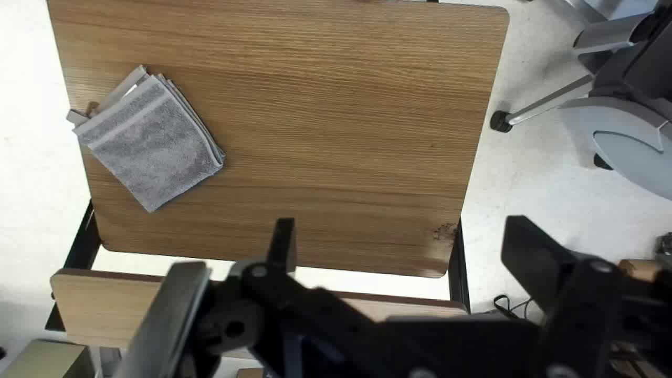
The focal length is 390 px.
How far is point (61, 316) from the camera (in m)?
0.621
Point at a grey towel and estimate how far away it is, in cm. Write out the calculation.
Position in the image: (153, 144)
Edge pixels: (112, 91), (183, 193)
Size in pixels = √((183 - 112)² + (193 - 91)²) = 124 px
Actual size ≈ 17.7 cm
Distance from the camera = focal length × actual size / size in pixels = 390 × 17.7 / 124 = 55.7 cm
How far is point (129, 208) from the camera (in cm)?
64.9
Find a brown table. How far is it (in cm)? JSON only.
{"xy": [340, 115], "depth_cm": 56.5}
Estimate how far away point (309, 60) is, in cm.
53.4
